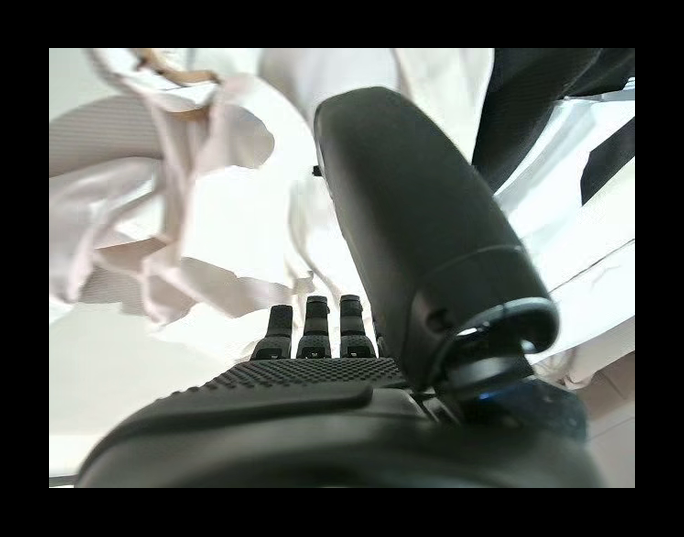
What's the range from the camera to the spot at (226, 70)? About 13.6cm.
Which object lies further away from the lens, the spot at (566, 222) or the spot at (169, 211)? The spot at (566, 222).
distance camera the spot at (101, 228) About 17.7cm.
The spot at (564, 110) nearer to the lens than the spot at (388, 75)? No.
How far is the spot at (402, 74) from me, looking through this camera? About 12.5cm.
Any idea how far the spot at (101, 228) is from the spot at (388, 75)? About 18.8cm.
